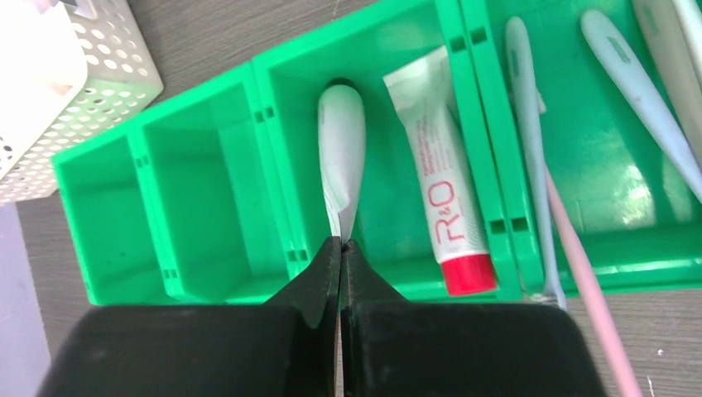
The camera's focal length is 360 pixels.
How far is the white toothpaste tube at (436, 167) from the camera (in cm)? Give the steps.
Actual span: about 14.2 cm
Opposite edges: (414, 61), (464, 294)
Apparent span = sqrt((464 - 414)^2 + (294 - 61)^2) = 238 px
Depth = focal length * actual span / apparent span = 360 * 14.2 / 238 = 21.5 cm
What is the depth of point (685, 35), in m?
0.158
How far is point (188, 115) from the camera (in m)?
0.266
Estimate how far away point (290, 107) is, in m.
0.222
